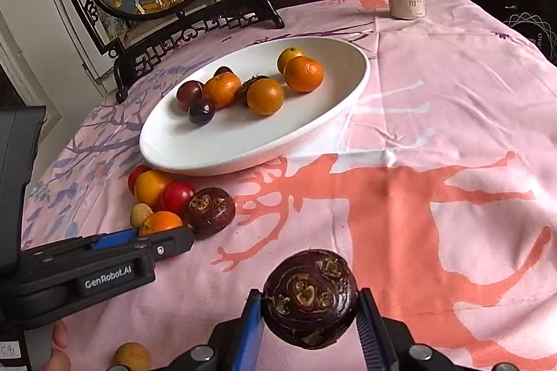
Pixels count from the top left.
With a gradient filter shading the upper part of the frame, which of the orange at [304, 74] or the dark fruit at [310, 293] receives heavier shading?
the orange
If a second camera were placed far out along the first camera's view direction, facing back at it, which object would it see as closer, the dark fruit at [310, 293] or the orange at [304, 74]?
the orange
Suppose a depth sensor read the dark fruit at [310, 293] as exactly as far away as the orange at [304, 74], and the reading for the orange at [304, 74] was accurate. Was the reading for the dark fruit at [310, 293] too high or too low?
too high
If someone viewed this photo upside down, would the dark fruit at [310, 293] look lower than the orange at [304, 74] to them?
no
